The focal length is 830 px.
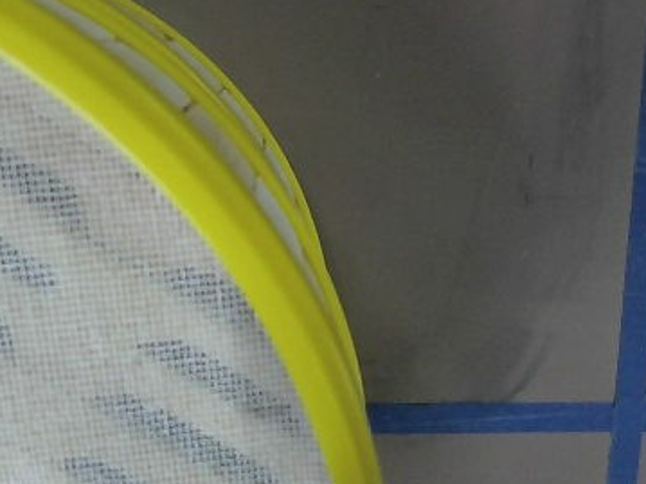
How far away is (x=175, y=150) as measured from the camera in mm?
117

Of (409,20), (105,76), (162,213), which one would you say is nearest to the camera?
(105,76)

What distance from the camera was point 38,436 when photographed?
0.16m

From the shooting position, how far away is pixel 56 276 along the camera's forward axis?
15.4 cm

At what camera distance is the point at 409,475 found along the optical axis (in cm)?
26.0

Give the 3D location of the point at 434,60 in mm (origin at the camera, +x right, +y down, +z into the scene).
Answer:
(31, -51, 234)

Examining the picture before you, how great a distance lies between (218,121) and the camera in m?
0.14

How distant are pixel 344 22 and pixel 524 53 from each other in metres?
0.05

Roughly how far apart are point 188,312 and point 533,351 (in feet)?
0.44

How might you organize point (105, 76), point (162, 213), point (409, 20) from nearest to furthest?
point (105, 76)
point (162, 213)
point (409, 20)

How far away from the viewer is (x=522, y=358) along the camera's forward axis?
10.02 inches

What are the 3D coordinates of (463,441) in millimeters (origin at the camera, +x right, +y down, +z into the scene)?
(43, 62, 259)

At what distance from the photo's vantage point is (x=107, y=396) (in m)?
0.16

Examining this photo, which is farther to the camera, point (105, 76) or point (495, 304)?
point (495, 304)

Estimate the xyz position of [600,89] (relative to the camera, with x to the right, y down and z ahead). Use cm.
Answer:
(7.9, -4.4, 23.9)

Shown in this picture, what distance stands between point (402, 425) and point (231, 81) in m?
0.12

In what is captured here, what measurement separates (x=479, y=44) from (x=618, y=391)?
0.12 m

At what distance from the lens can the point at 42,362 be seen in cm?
15.9

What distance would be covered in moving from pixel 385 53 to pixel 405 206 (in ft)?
0.14

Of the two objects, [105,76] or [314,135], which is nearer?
[105,76]

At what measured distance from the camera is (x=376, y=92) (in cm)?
23.4

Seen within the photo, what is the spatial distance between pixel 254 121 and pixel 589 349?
0.12 metres

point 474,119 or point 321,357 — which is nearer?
point 321,357
